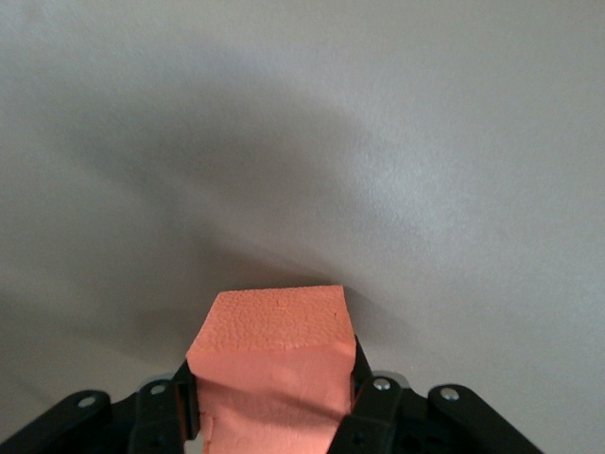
I need to know which of the orange block near <272, 345> and the point at <557, 212> is farther from the camera.
the point at <557, 212>
